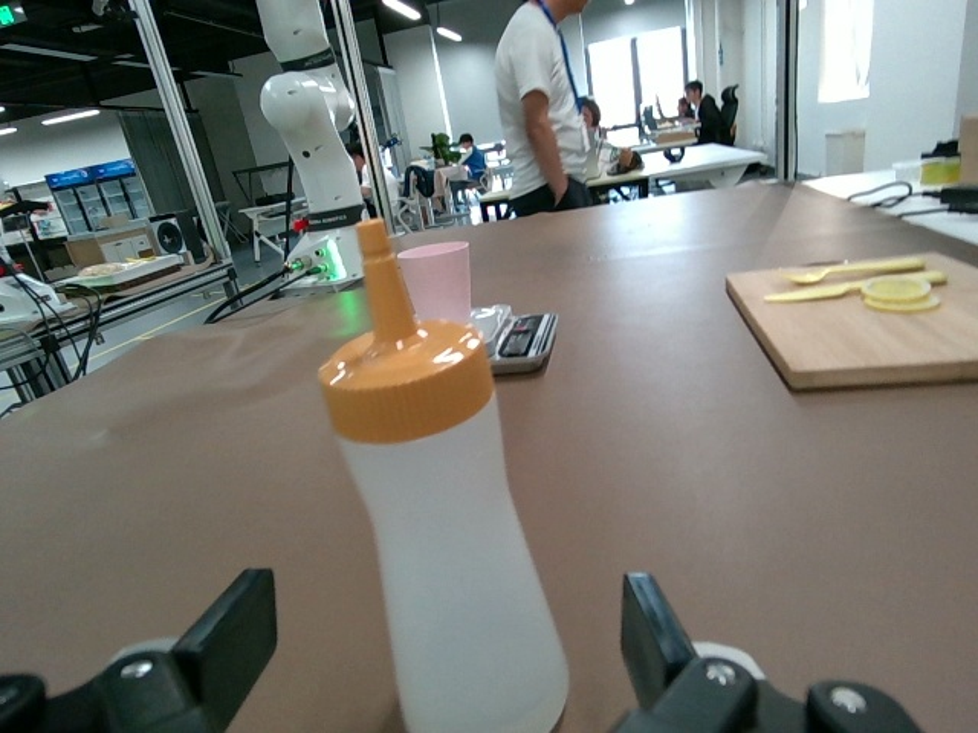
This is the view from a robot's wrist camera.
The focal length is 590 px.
sauce bottle position in the image: column 436, row 535
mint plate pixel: Not in frame
